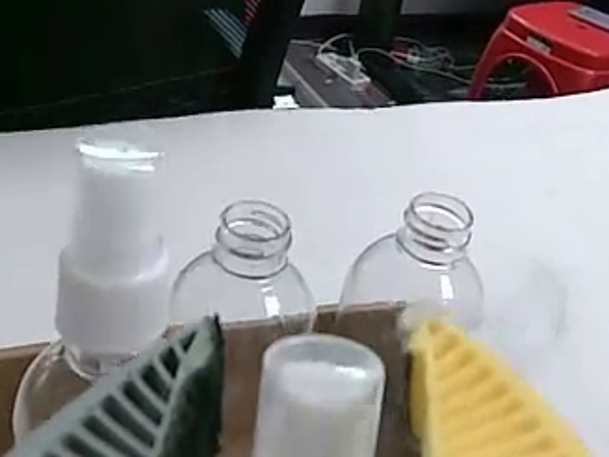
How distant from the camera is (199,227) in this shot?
0.504m

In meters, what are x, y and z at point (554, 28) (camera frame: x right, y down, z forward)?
(0.530, -0.424, 1.766)

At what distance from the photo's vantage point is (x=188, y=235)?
1.626ft

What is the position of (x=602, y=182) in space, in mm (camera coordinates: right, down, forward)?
(215, -33, 608)

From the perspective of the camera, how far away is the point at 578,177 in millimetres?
611

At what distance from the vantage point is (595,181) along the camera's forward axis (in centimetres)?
60.9

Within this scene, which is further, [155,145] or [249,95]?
[249,95]

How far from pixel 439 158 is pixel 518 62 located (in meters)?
1.317

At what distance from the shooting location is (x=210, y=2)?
687mm

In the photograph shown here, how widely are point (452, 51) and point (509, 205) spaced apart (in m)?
1.830

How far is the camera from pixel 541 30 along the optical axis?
1751 millimetres

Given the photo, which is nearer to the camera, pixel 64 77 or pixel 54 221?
pixel 54 221

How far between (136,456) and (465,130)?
0.580 m

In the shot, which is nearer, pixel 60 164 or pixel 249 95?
pixel 60 164

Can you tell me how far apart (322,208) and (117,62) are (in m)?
0.261

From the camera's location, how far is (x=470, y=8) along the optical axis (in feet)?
8.142

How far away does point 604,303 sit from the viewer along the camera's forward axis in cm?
49.4

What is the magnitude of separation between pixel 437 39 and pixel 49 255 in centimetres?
206.6

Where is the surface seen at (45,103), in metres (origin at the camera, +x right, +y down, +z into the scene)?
(-0.214, -0.104, 0.686)

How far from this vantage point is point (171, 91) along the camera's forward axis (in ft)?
2.434

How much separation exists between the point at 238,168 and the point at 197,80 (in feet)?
0.690
